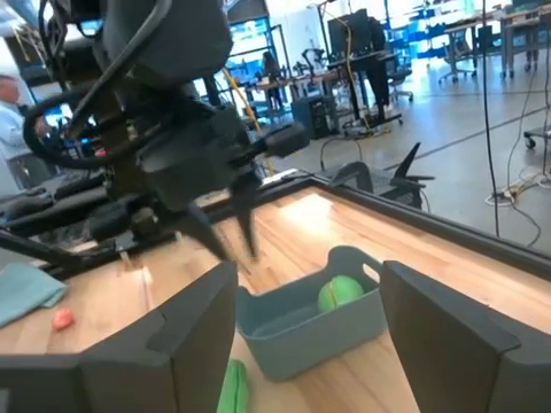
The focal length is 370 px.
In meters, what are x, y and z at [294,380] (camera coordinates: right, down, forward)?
(0.018, 0.160, 0.340)

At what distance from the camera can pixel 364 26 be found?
13.848 feet

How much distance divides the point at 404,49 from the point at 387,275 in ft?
17.744

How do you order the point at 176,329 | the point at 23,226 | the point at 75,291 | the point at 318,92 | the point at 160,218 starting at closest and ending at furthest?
the point at 176,329 → the point at 160,218 → the point at 75,291 → the point at 23,226 → the point at 318,92

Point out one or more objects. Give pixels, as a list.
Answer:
- person [4,109]

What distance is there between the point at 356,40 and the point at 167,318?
474.9 cm

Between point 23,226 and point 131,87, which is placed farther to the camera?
point 23,226

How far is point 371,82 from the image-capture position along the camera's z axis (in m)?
4.412

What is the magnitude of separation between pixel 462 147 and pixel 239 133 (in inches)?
142.69

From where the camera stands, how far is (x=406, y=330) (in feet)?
0.290

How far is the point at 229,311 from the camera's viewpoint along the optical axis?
91 mm

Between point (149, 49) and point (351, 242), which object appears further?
point (351, 242)

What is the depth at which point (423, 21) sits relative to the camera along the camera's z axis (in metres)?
4.652

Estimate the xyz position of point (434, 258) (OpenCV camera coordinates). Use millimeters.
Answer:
(201, 66, 466)

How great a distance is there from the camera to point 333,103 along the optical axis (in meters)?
4.574

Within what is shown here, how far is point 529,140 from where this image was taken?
9.817 ft

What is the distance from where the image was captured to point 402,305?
91mm

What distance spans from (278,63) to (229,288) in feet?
16.483
